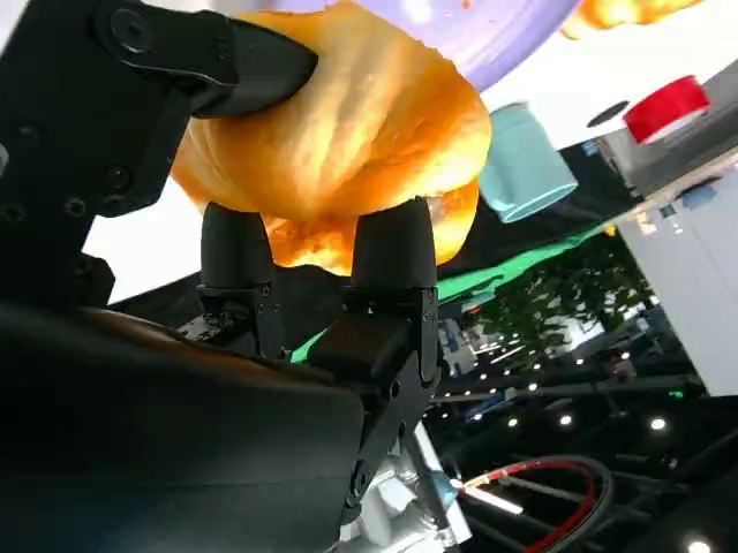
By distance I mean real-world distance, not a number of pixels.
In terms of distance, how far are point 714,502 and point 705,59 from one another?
3210mm

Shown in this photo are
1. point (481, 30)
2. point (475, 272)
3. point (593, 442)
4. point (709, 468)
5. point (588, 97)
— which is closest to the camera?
point (481, 30)

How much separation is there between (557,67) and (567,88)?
2.79 inches

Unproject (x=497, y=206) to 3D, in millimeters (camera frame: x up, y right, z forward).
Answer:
(71, 122, 431)

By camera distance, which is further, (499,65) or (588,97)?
(588,97)

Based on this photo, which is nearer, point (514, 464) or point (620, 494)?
point (620, 494)

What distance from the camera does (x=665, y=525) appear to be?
283.2cm

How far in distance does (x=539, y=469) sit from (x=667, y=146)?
143.74 inches

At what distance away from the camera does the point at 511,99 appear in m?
0.43

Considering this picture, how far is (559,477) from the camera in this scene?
4270mm

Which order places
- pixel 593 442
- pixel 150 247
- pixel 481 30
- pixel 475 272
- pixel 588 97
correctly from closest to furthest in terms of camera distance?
1. pixel 481 30
2. pixel 150 247
3. pixel 588 97
4. pixel 475 272
5. pixel 593 442

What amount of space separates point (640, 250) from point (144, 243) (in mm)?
2365

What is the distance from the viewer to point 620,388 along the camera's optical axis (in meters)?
4.15

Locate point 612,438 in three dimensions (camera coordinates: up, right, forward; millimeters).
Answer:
(-1462, 2251, 4142)

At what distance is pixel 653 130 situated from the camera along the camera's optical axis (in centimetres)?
62.3

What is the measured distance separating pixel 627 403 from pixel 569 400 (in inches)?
20.17

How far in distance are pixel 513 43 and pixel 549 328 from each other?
3.90 metres

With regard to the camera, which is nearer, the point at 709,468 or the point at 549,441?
the point at 709,468

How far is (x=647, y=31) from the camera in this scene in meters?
0.41

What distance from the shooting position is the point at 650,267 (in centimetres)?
217.1

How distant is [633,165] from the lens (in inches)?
71.42

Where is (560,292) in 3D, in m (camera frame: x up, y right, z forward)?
(-0.090, 1.528, 3.597)

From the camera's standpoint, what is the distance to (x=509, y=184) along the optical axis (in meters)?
0.42
